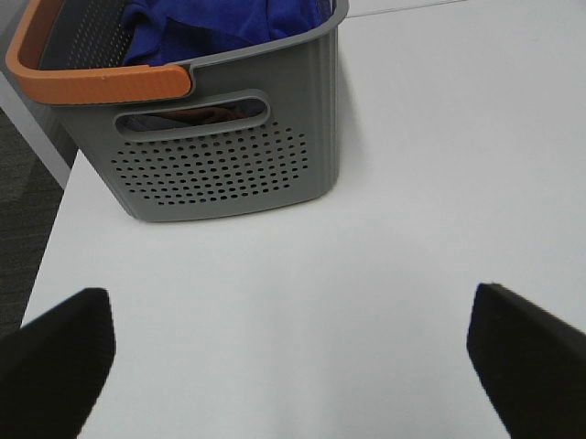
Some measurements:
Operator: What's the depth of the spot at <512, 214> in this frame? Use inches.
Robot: 16.7 inches or so.
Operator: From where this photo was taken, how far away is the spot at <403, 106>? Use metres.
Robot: Roughly 0.538 metres.
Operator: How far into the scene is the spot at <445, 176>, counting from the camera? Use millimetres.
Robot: About 463 millimetres.
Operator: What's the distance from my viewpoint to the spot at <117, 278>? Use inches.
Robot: Approximately 17.0 inches.
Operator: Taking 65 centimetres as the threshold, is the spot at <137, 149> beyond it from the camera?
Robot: no
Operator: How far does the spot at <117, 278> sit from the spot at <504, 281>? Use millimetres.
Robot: I'd say 348 millimetres.
